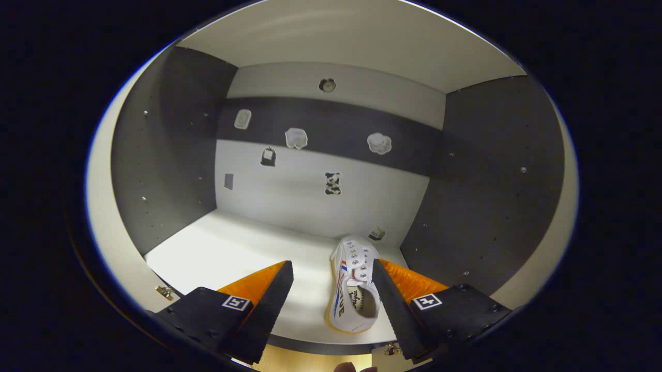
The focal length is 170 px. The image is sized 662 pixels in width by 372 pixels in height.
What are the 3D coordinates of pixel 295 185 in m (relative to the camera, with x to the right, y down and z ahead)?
(-0.079, -0.012, 0.348)

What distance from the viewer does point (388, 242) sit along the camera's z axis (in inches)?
14.70

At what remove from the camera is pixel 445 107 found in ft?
0.862

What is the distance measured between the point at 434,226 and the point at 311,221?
0.263 meters

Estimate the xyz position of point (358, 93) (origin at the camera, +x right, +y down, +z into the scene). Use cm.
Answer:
(5.3, -22.3, 28.2)

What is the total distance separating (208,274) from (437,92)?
60.8cm

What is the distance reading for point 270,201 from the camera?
0.364 m

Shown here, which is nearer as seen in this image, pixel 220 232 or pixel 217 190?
pixel 220 232

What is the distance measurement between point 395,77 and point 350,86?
0.107 meters

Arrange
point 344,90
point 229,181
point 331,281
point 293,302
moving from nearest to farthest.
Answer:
1. point 293,302
2. point 331,281
3. point 344,90
4. point 229,181

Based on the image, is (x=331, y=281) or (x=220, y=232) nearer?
(x=331, y=281)

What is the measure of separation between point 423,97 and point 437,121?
0.217ft

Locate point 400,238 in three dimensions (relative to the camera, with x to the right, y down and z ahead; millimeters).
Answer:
(167, 135, 367)

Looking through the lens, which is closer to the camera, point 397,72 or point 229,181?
point 397,72

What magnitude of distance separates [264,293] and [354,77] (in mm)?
405

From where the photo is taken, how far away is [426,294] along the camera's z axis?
71 mm

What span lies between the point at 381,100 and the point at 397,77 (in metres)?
0.086

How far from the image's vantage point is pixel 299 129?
1.023 feet

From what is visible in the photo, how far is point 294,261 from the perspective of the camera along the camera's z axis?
0.921ft

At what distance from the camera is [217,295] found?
61 millimetres

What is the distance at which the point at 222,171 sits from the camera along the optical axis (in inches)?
13.62

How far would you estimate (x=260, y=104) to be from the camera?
295mm

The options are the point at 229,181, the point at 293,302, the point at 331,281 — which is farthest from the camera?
the point at 229,181
